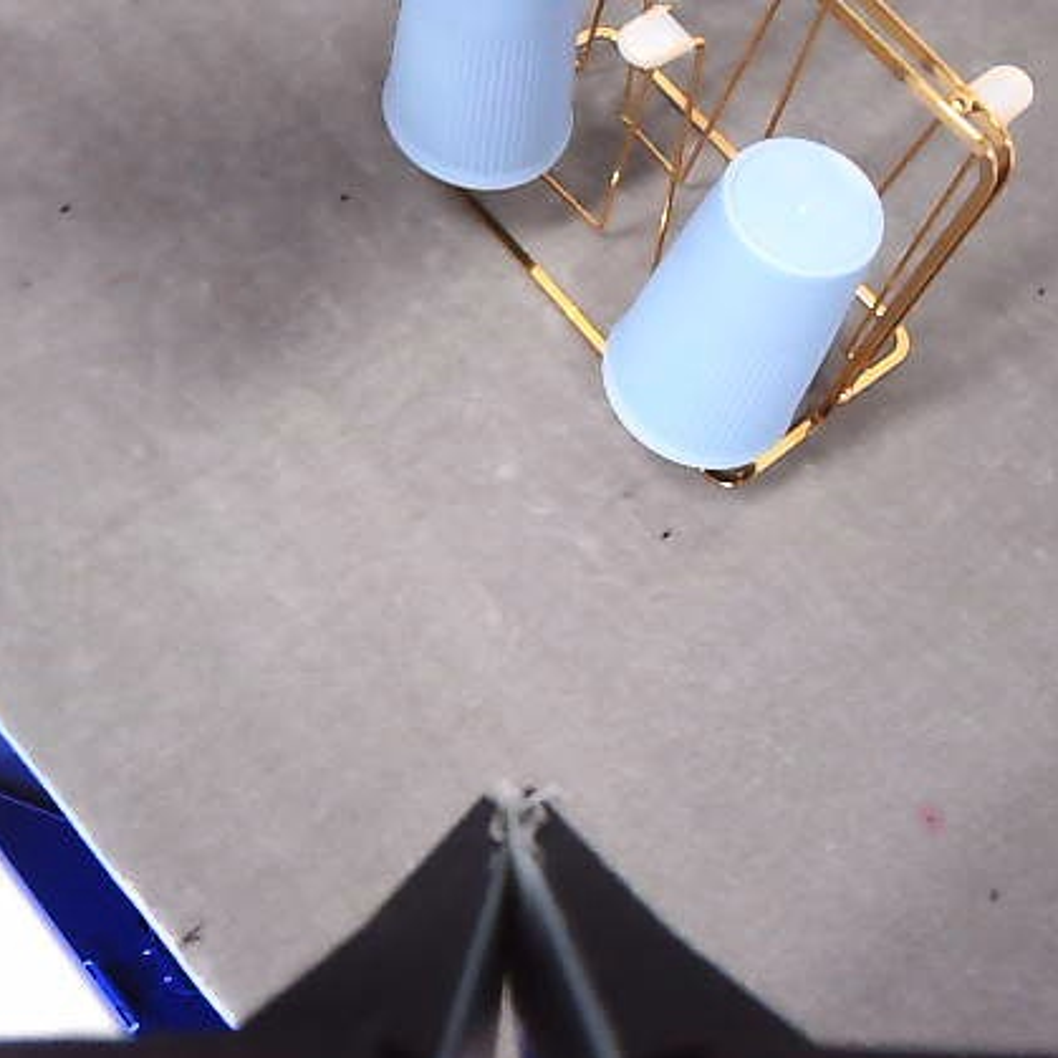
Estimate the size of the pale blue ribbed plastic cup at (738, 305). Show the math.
Actual span ≈ 12.3 cm
Endpoints: (662, 452), (823, 143)
Span in the image = √((823 − 662)² + (452 − 143)²) = 348 px
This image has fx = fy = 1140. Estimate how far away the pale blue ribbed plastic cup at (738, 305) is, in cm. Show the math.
Depth = focal length × actual span / span in the image = 1140 × 12.3 / 348 = 40.3 cm
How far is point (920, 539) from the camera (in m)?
0.506
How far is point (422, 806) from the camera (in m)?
0.438
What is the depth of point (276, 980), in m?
0.410
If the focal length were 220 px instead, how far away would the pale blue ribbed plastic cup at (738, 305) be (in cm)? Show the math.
Depth = focal length × actual span / span in the image = 220 × 12.3 / 348 = 7.8 cm
